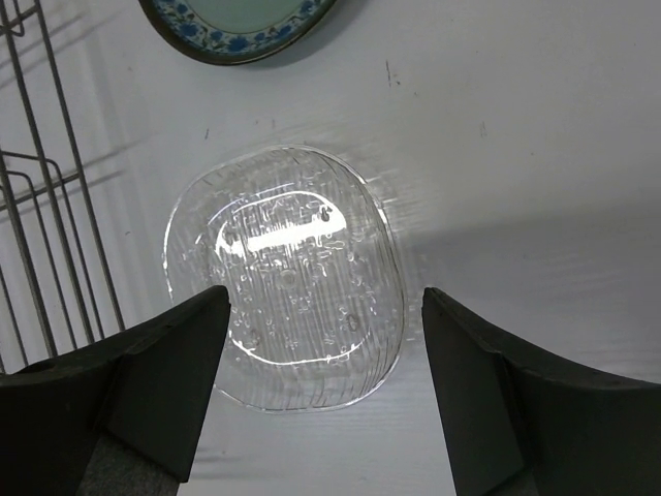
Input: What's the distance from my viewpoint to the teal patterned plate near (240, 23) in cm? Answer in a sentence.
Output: The depth at the teal patterned plate near (240, 23) is 22.6 centimetres.
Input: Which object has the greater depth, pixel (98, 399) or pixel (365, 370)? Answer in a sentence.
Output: Of pixel (98, 399) and pixel (365, 370), the more remote from the camera is pixel (365, 370).
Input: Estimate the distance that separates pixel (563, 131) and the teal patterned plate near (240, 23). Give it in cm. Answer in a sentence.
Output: Going straight from pixel (563, 131) to the teal patterned plate near (240, 23) covers 17.8 centimetres.
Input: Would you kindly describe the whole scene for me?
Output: A clear, ridged dish with rounded corners sits on a pale, lightly marked surface between two dark gripper fingers. Part of a round green dish with a blue floral border shows at the top, and a metal wire rack stands along the left side. Light glints off the clear dish, and soft shadows fall across the surface.
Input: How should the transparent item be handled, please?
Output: Grip gently by opposite edges.
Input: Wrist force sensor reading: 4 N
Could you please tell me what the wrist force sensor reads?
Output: It reads 4 N.
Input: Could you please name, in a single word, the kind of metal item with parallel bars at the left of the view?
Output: Rack
